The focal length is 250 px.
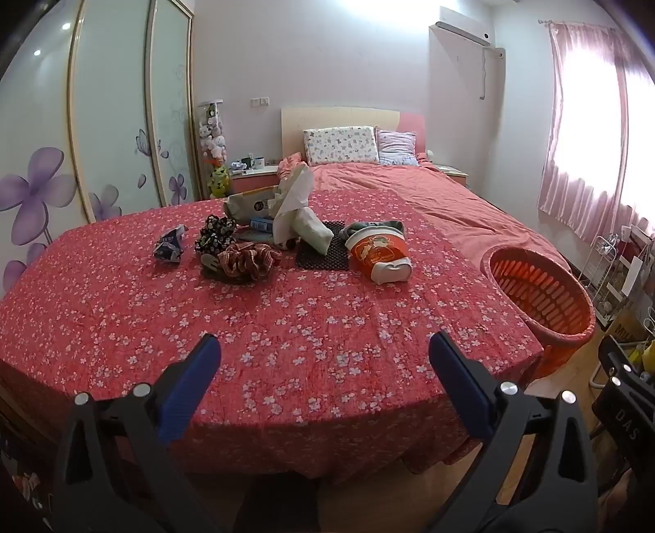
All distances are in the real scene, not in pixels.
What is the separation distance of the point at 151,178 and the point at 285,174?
99.3 centimetres

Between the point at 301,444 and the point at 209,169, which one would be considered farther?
the point at 209,169

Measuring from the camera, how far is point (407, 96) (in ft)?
6.642

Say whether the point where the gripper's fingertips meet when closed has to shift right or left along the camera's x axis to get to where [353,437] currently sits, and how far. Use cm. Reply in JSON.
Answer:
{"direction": "right", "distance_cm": 2.6}

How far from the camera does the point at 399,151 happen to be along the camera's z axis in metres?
2.117

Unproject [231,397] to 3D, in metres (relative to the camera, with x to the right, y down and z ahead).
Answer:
(-0.080, 0.109, 0.181)

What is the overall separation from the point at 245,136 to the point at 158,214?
1898 mm

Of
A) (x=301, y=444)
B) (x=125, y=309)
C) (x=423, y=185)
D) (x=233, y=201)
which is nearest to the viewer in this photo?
(x=301, y=444)

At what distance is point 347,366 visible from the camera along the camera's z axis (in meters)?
0.215

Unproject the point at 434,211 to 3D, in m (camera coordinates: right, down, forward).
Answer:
(0.576, -0.300, 1.229)

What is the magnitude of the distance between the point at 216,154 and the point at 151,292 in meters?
2.086

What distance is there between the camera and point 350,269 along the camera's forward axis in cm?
33.9

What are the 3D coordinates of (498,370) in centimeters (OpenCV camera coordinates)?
(17.5, 10.4, 19.6)

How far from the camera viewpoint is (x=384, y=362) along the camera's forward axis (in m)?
0.217

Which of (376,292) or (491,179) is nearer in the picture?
(376,292)

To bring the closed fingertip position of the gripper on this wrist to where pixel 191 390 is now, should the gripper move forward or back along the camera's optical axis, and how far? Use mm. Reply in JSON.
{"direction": "back", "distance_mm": 59}

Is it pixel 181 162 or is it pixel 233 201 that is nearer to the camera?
pixel 233 201

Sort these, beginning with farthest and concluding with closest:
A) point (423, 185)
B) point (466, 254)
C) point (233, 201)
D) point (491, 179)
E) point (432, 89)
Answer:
point (491, 179) → point (432, 89) → point (423, 185) → point (466, 254) → point (233, 201)

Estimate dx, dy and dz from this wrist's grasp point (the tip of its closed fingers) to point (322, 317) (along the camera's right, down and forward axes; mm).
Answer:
(-3, 18, 135)

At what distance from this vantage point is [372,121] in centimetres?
208.1

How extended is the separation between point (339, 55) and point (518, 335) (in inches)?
101.03

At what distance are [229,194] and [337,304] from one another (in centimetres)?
221.3

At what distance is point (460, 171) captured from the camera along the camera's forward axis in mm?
2314

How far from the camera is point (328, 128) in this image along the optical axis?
1.998m

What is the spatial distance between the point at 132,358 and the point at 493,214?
1678mm

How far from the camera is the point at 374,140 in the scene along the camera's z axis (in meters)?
2.065

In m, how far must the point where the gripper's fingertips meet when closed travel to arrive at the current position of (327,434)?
0.119
